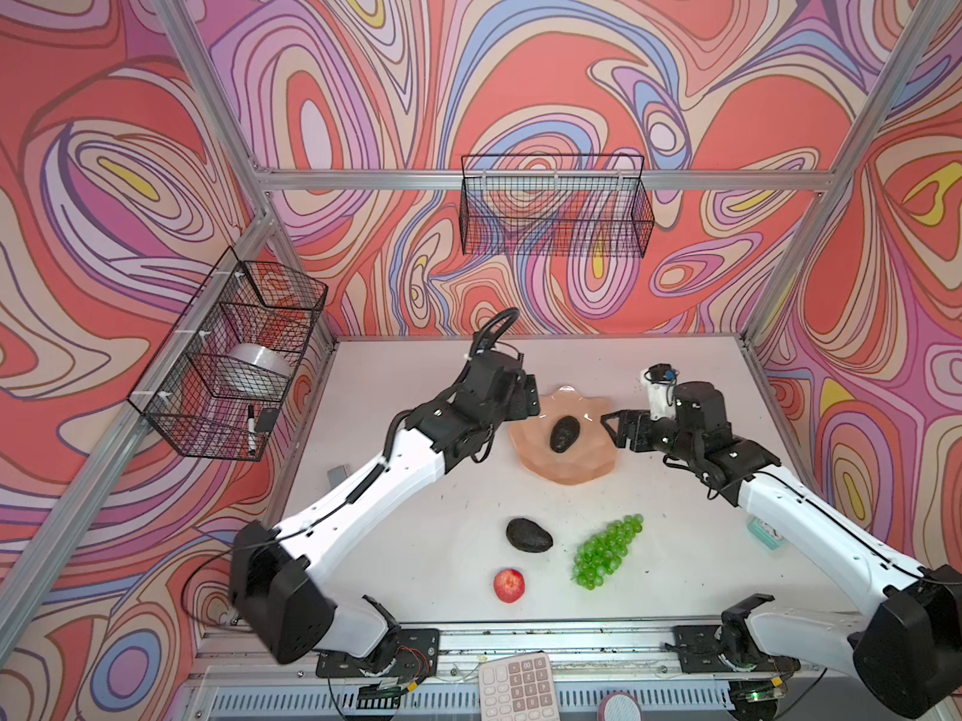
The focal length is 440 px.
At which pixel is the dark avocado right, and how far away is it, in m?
(526, 535), 0.830 m
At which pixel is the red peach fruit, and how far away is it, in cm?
(509, 584), 78.2 cm
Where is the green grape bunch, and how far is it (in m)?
(596, 559), 0.813 m
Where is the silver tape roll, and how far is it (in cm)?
(256, 354), 75.7 cm
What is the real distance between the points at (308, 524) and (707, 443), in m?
0.51
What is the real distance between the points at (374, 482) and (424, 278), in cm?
76.6
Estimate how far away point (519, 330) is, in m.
1.27
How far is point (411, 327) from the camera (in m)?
1.25
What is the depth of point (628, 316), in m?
1.24
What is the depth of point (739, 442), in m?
0.64
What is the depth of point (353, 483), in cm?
47.0
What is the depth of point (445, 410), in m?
0.56
